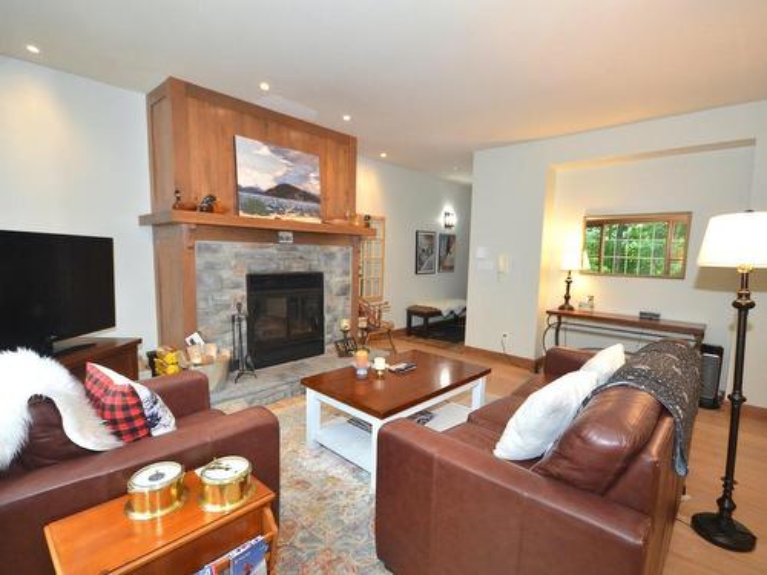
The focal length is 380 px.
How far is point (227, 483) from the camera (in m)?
1.187
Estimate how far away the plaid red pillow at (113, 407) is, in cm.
141.9
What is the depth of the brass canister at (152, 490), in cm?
113.9
